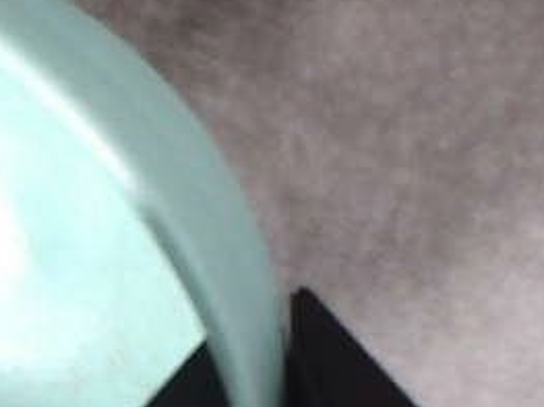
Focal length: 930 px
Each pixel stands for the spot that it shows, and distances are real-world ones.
Calculate the distance from the spot at (418, 67) to the spot at (470, 290).
4.1 cm

the spot at (470, 290) further than 9 cm from cam
Yes or no?
yes

What's the distance to the spot at (166, 94) from the camera position?
11.8 cm

How much distance lies between the spot at (65, 83) and the spot at (61, 114), point to point?
0.4 cm

What's the distance between the spot at (129, 17) and the spot at (245, 279)?
8.2 cm

distance from camera to the spot at (65, 83)?
8.5 cm

How much greater is the camera distance to the spot at (129, 17) than to the spot at (61, 114)?
8.6 cm

How much distance separates the camera from the spot at (418, 67)?
15.8 cm

